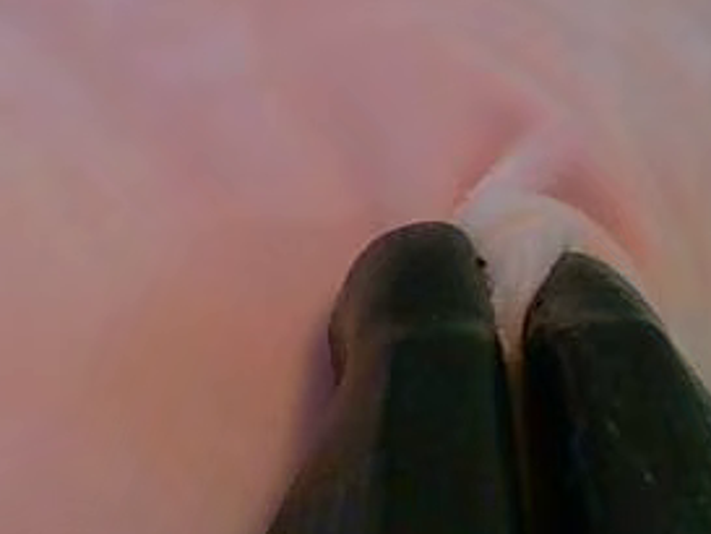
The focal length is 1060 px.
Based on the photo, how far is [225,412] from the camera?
9.8cm

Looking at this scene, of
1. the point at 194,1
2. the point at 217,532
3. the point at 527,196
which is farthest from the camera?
the point at 194,1

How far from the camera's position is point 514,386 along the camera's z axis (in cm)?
7.9

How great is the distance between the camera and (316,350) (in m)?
0.101

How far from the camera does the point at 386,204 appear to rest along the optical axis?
0.119m

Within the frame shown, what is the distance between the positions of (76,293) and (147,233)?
11mm

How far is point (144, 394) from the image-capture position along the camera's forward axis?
101 mm

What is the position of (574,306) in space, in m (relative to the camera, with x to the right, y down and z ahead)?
(0.016, 0.003, 0.080)

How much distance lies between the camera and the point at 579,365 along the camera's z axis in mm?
72

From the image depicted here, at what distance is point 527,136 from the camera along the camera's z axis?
0.125m

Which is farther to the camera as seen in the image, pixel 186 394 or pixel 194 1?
pixel 194 1

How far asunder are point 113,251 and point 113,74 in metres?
0.030

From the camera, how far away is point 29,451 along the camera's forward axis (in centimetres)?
9.6

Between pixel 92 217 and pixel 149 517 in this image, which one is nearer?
pixel 149 517

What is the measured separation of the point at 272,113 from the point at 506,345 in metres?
0.057

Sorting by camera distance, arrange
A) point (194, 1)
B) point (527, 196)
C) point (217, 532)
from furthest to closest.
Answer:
point (194, 1)
point (527, 196)
point (217, 532)

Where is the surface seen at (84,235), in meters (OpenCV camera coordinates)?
(-0.028, -0.003, 0.113)

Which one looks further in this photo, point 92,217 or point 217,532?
point 92,217

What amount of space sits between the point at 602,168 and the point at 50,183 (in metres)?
0.063

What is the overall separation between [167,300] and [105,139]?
26 millimetres

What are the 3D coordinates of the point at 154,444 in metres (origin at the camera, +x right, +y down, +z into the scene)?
(-0.018, 0.016, 0.097)

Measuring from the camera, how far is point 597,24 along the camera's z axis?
150 mm

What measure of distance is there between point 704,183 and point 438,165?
4.1cm
